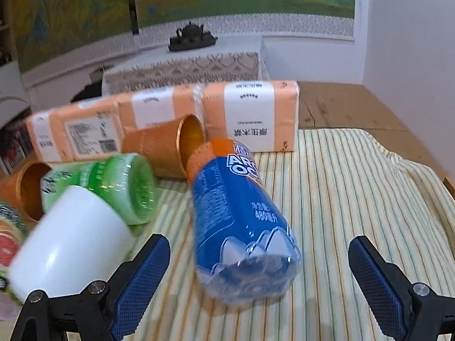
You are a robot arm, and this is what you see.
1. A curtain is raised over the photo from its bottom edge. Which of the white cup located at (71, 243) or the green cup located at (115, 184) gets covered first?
The white cup
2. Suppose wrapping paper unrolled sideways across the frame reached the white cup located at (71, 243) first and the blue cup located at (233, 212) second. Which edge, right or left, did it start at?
Left
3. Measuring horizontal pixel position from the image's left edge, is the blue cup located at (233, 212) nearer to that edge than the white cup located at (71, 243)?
No
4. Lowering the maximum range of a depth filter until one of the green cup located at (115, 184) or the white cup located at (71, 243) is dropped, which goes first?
The green cup
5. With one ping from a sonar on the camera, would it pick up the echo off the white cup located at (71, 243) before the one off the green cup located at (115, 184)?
Yes
